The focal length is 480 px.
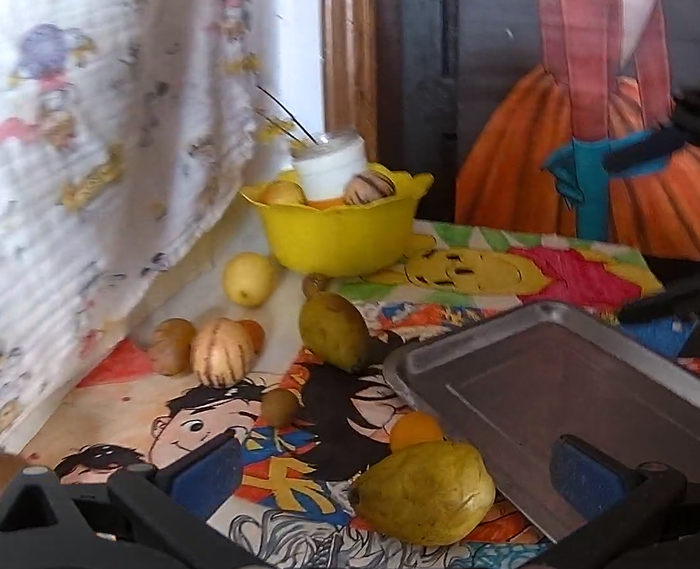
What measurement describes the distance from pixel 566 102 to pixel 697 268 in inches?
17.44

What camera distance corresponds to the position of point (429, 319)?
1.450 ft

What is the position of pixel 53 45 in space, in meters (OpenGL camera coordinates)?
(-0.184, 0.148, -0.227)

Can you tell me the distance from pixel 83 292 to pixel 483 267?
17.26 inches

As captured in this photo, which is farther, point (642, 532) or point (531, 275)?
point (531, 275)

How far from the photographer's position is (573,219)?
83.8 centimetres

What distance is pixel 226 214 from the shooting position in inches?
21.77

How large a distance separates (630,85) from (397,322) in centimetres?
66.4

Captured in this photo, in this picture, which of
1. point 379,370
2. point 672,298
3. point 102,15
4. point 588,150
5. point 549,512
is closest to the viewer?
point 672,298

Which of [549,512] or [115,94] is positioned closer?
[549,512]

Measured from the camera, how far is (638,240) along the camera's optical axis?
821 mm

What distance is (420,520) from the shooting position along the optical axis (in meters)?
0.20

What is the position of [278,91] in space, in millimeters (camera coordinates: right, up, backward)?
(-107, 278, -653)

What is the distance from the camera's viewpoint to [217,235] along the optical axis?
539mm

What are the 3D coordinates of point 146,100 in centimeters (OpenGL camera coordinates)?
(-18.3, 16.5, -38.2)

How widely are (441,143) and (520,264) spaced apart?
0.37 metres

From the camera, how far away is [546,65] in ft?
2.43

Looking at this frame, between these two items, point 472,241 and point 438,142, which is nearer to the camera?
point 472,241

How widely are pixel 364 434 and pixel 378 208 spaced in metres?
0.24

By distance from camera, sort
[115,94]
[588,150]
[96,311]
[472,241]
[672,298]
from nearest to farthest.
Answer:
1. [672,298]
2. [115,94]
3. [96,311]
4. [472,241]
5. [588,150]

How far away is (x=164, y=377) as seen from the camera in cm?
38.0

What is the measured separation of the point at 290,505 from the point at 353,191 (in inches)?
12.29

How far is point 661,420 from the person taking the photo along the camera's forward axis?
28.2 cm
